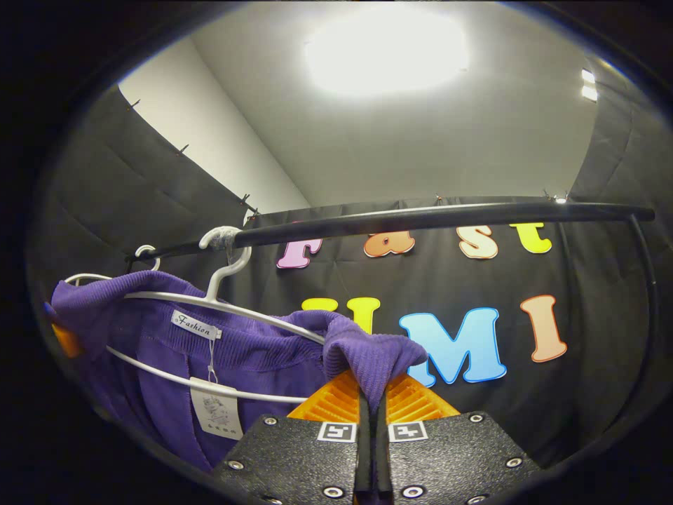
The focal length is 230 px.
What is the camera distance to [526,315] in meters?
0.55

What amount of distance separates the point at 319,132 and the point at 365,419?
214.5 cm

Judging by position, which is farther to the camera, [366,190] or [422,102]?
[366,190]

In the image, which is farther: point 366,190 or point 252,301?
point 366,190

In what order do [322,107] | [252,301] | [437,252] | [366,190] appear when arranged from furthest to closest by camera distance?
[366,190]
[322,107]
[252,301]
[437,252]

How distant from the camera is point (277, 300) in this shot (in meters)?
0.96

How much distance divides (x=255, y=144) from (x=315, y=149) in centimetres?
58.6

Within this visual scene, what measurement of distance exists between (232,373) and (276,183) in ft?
7.21

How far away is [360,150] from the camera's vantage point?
6.356ft

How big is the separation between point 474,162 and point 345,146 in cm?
129.2

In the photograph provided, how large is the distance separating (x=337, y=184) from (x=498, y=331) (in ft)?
7.56

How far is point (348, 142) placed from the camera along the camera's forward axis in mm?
1862

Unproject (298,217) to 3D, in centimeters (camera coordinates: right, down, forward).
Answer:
(-21.8, -21.9, 123.5)

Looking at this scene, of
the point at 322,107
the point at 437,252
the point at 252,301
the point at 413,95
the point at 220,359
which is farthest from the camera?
the point at 322,107

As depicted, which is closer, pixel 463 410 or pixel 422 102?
pixel 463 410

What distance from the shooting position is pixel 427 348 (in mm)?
608

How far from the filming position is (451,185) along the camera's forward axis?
217.9 cm

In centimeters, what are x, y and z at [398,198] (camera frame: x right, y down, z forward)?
(73.8, -75.8, 258.3)

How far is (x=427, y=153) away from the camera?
1.84 metres

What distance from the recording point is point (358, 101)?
139.8 centimetres

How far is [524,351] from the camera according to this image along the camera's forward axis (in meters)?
0.47

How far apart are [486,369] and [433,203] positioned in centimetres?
88.7

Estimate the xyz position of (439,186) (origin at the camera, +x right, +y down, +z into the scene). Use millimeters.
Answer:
(1143, -858, 2245)
